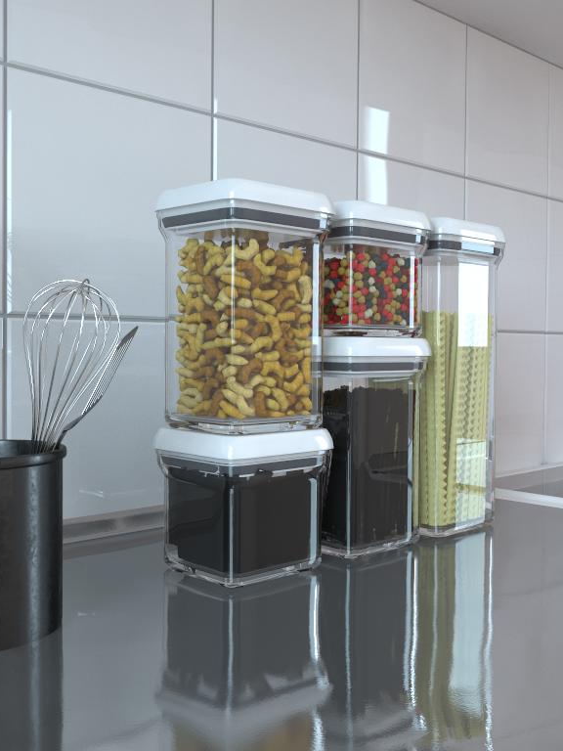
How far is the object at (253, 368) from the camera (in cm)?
67.9
